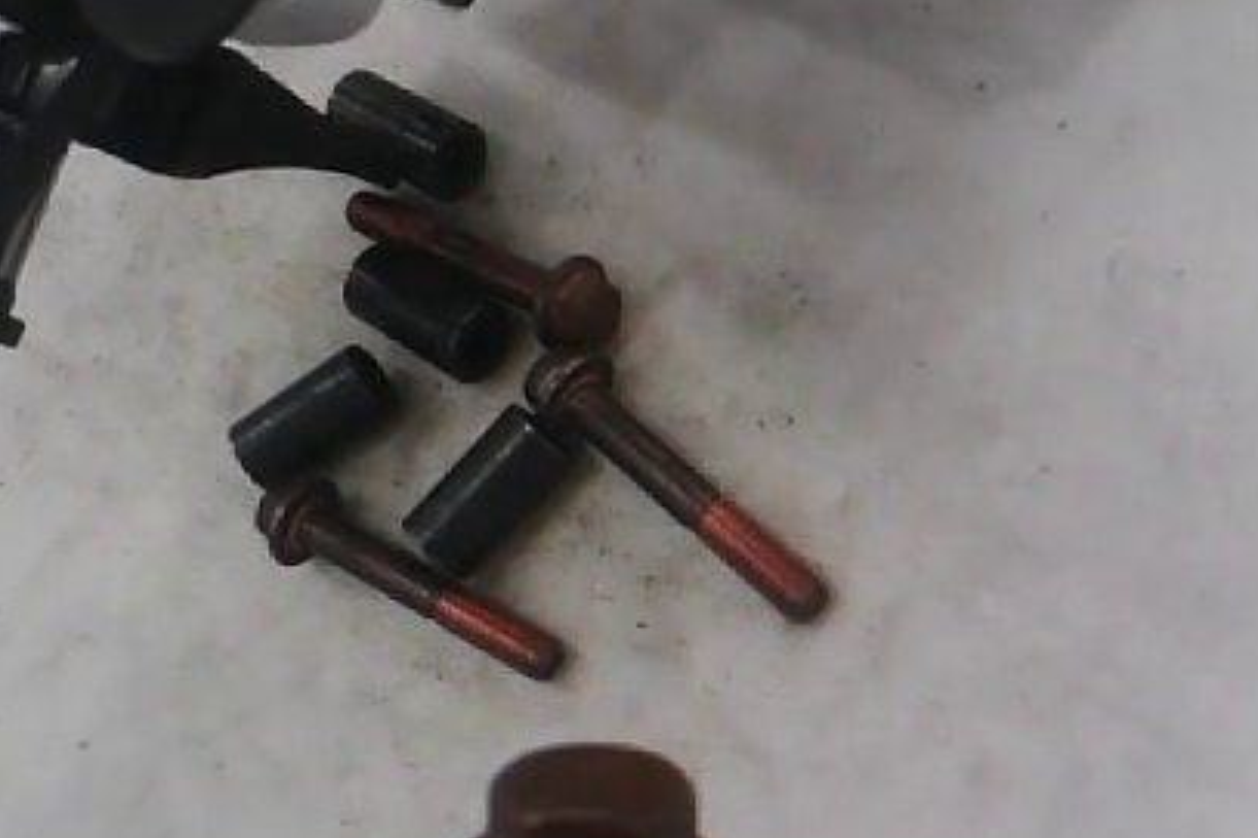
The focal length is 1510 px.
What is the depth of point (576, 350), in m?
0.300
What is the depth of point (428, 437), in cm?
32.4
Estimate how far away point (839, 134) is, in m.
0.300
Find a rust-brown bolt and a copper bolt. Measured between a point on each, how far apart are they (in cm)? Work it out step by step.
Rust-brown bolt: pixel (310, 524), depth: about 31.8 cm
Copper bolt: pixel (570, 384), depth: about 29.7 cm
Offset in the image plane: about 6.1 cm
Depth offset = 31.8 - 29.7 = 2.1 cm
Distance = sqrt(offset in the image plane^2 + depth offset^2) = sqrt(6.1^2 + 2.1^2) = 6.5 cm
